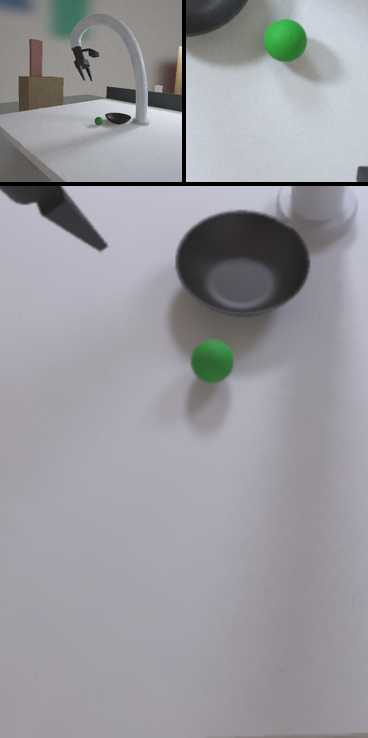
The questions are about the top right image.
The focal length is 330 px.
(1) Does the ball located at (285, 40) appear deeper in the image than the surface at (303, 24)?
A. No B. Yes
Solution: A.
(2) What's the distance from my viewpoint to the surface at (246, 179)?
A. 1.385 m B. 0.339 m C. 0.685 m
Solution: B.
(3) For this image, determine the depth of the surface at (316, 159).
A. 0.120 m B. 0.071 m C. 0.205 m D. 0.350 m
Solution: D.
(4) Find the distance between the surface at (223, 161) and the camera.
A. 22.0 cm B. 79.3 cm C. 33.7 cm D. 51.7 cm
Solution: C.
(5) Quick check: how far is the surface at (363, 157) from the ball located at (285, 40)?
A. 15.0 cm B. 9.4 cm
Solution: A.
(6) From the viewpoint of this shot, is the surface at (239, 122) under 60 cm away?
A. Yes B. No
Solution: A.
